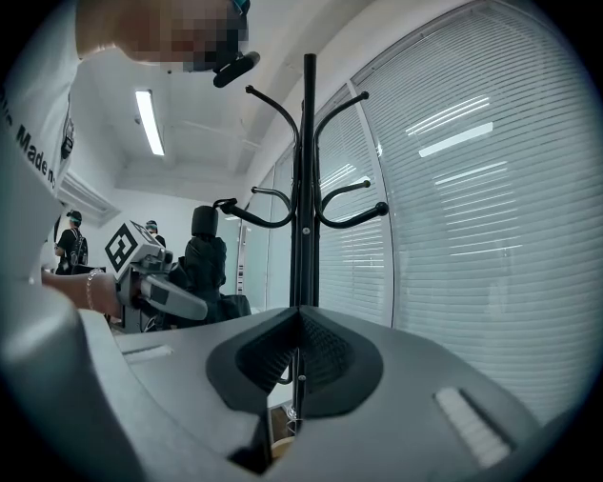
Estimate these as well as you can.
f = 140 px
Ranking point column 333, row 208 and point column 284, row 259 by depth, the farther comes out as point column 284, row 259.
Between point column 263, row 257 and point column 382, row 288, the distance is one hundred thirty-seven centimetres.
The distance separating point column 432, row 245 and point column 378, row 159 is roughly forty-one centimetres.
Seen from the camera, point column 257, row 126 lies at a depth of two hundred thirty-five centimetres.
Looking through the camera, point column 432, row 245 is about thirty-six centimetres away.
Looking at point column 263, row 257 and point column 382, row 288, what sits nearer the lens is point column 382, row 288.
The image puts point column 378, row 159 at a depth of fifty-three centimetres.
